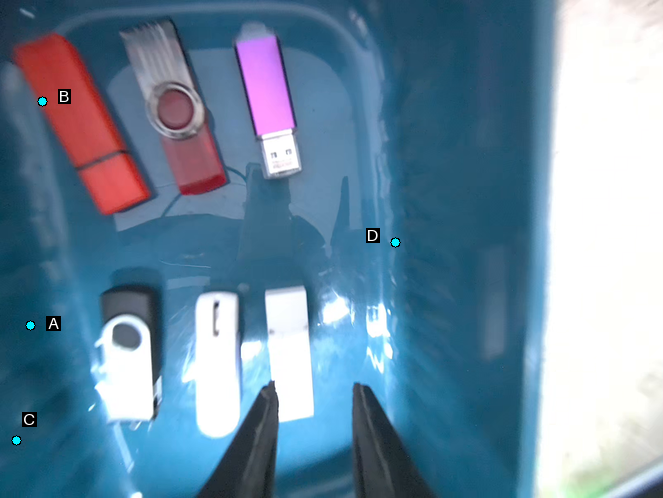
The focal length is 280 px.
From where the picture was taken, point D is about 4.9 inches away.
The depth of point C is 3.5 inches.
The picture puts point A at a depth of 3.6 inches.
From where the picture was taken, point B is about 3.4 inches away.
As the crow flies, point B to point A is 2.8 inches.
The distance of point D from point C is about 5.9 inches.
